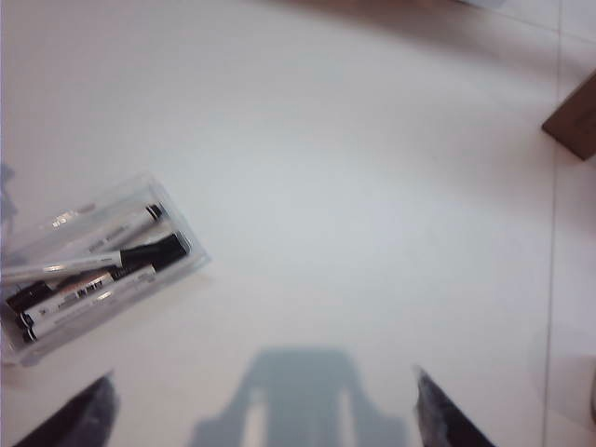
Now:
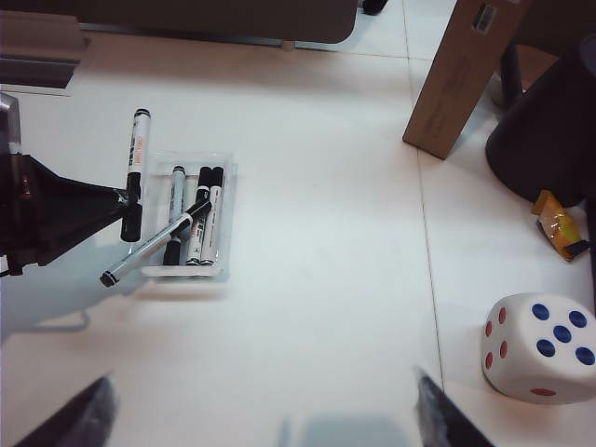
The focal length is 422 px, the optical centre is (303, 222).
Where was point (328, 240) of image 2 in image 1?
[442, 225]
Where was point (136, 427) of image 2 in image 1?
[218, 380]
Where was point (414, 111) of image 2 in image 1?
[572, 98]
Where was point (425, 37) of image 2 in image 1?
[580, 13]
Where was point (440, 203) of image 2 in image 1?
[573, 210]
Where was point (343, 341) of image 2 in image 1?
[444, 340]
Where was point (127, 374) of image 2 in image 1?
[214, 321]
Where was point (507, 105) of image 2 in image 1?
out of view
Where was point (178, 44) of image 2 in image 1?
out of view
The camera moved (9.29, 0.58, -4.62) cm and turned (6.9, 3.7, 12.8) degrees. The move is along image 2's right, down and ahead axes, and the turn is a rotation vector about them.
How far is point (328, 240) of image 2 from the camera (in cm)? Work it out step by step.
In image 1: (442, 225)
Lens distortion: small
Corrected for the turn = (442, 225) rotated by (-6.9, -3.7, -12.8) degrees = (416, 248)
Parallax in x = 416 - 328 = 88 px
Pixels from centre = 416 - 303 = 113 px
Depth = (focal length * move right - pixels from centre * move ahead) / parallax = (422 * 9.29 - 113 * (-4.62)) / 88 = (3920.38 - (-522.06)) / 88 = 4442.44 / 88 = 50.5 cm
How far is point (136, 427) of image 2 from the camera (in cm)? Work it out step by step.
In image 1: (218, 380)
Lens distortion: small
Corrected for the turn = (218, 380) rotated by (-6.9, -3.7, -12.8) degrees = (230, 463)
Parallax in x = 230 - 136 = 94 px
Pixels from centre = 230 - 303 = -73 px
Depth = (focal length * move right - pixels from centre * move ahead) / parallax = (422 * 9.29 - (-73) * (-4.62)) / 94 = (3920.38 - 337.26) / 94 = 3583.12 / 94 = 38.1 cm
